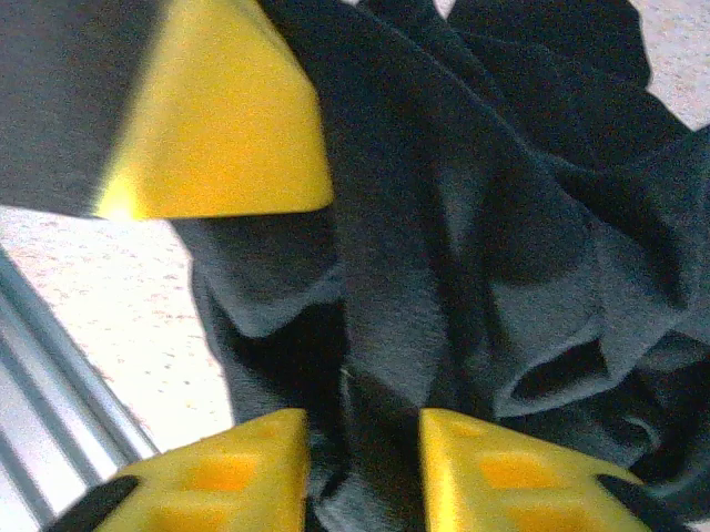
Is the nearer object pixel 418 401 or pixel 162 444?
pixel 418 401

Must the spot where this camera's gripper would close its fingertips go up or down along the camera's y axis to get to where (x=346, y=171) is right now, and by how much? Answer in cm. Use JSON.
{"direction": "up", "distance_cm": 5.3}

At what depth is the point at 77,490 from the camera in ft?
0.78

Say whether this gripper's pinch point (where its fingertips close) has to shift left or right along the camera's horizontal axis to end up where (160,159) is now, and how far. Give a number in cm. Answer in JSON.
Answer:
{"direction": "left", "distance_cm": 2.7}

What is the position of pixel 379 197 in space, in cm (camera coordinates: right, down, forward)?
(0.4, -1.4, 8.3)

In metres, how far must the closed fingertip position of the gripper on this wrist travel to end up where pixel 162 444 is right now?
0.20

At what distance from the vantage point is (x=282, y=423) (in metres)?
0.08

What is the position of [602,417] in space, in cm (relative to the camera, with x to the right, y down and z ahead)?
(9.2, 5.5, 16.1)

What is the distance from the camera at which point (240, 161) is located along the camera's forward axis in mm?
64

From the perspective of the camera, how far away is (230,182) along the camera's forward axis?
65 mm

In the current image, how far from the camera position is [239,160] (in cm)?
6.4

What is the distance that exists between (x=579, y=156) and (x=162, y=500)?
216mm

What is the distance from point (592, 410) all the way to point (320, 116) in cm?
15.2

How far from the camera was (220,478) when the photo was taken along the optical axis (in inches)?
2.88

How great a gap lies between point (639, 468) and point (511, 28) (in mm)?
282

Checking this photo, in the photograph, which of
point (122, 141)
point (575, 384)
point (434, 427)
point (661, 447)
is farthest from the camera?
point (661, 447)

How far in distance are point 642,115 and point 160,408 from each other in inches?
12.15

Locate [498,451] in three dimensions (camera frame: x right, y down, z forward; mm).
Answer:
(23, 30, 71)

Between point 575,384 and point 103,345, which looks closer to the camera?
point 575,384

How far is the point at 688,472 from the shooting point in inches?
6.12

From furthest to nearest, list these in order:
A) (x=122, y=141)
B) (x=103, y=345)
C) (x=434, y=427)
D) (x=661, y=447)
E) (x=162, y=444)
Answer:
(x=103, y=345), (x=162, y=444), (x=661, y=447), (x=434, y=427), (x=122, y=141)

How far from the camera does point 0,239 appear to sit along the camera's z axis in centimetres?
30.4

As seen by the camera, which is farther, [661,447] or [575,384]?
[661,447]

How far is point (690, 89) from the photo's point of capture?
0.927 feet

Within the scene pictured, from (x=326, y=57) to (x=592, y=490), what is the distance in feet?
0.26

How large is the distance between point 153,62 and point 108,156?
0.01 m

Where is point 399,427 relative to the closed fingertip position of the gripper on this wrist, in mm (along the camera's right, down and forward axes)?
(8, -1, 0)
